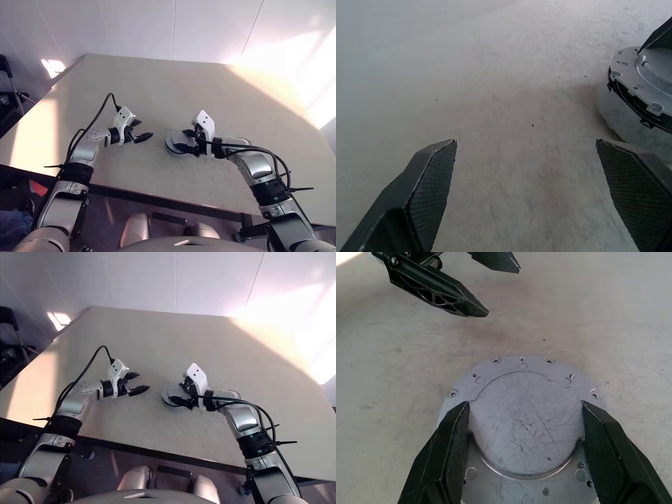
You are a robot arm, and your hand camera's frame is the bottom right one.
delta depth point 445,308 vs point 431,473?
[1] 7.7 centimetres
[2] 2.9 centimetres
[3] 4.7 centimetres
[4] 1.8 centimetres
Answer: 1
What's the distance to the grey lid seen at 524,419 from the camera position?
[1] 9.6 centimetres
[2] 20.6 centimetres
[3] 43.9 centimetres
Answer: 1
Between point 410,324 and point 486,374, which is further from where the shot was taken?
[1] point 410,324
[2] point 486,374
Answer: 1
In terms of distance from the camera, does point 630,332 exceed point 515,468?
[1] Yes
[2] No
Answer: 1
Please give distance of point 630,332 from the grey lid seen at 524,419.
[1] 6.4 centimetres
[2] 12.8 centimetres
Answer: 2
